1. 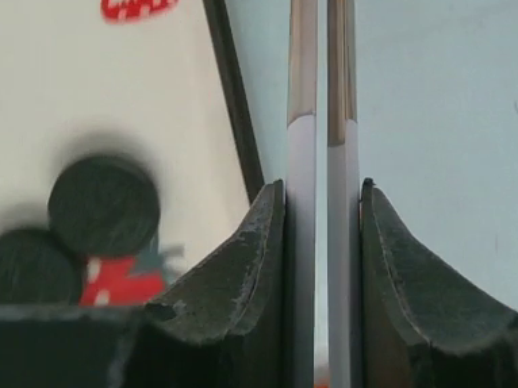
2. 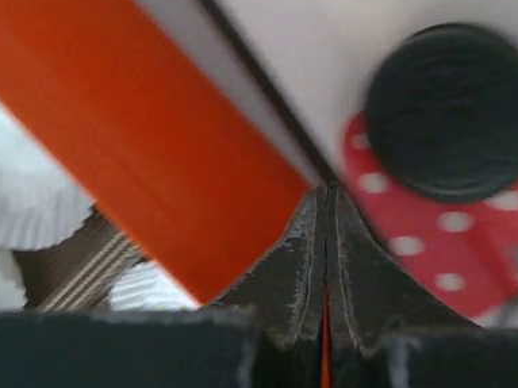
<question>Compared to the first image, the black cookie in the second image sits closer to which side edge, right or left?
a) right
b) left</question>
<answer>a</answer>
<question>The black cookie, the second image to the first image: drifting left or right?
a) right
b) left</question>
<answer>b</answer>
